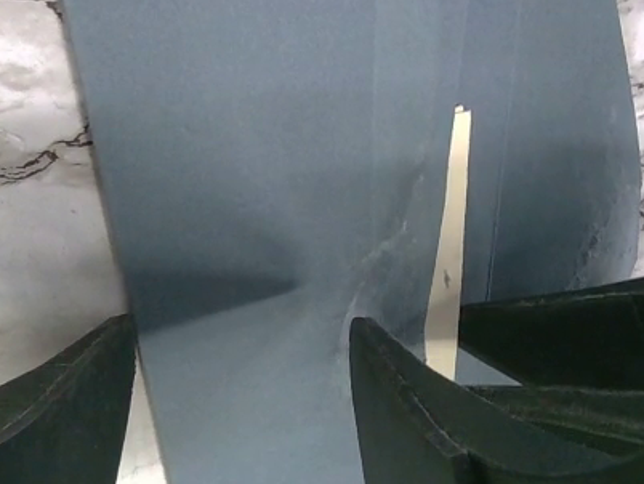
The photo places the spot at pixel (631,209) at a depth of 0.223 meters.
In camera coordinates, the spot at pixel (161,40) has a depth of 0.126 meters.
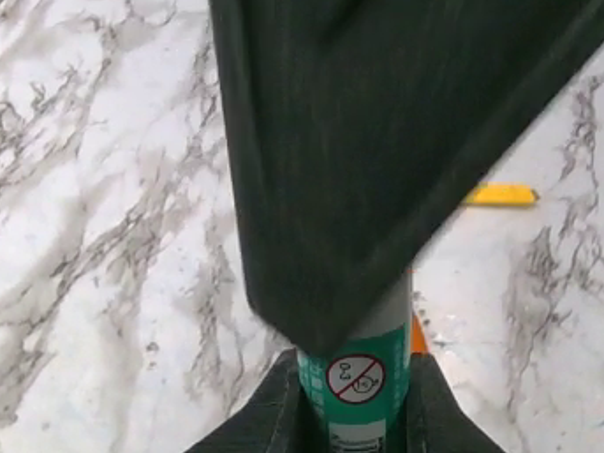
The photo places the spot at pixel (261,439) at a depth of 0.095 meters.
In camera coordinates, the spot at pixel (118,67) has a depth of 0.583 meters.
